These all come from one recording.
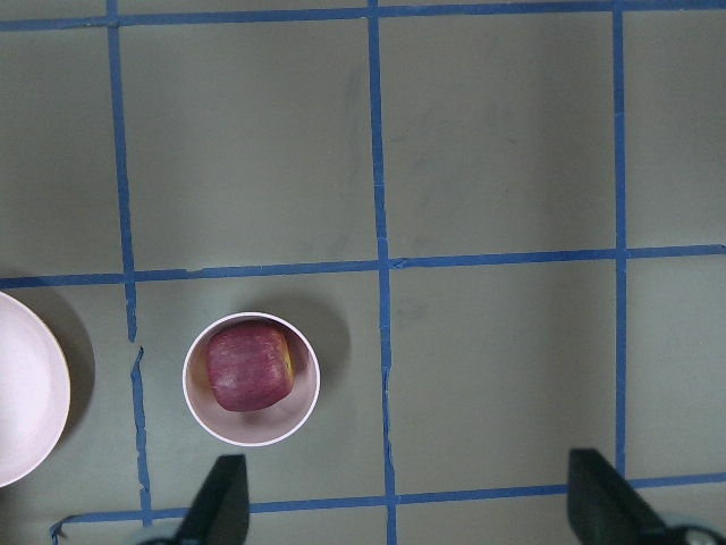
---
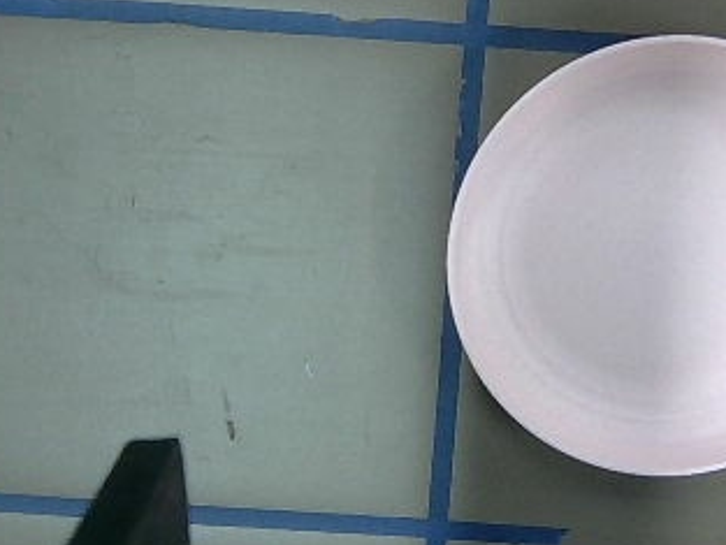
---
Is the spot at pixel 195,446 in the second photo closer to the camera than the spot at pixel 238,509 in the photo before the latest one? no
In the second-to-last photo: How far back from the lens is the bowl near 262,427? 0.483 metres
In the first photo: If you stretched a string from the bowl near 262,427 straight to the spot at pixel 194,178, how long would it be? 0.241 metres
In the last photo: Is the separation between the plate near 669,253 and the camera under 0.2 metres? no
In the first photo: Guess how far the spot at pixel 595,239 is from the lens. 0.518 metres
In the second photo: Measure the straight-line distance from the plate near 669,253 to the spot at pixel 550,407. 0.089 metres
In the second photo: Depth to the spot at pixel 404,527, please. 0.534 metres
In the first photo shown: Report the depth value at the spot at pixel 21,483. 0.512 metres
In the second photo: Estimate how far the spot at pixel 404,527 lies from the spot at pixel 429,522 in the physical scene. 0.013 metres
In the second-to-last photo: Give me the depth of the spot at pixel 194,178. 0.499 metres
